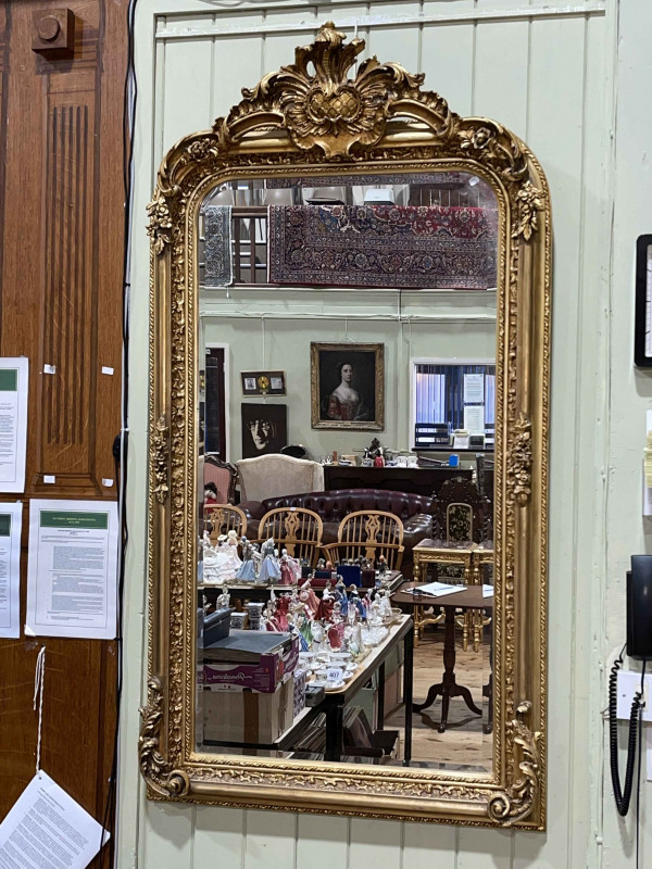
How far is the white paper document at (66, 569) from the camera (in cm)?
214.3
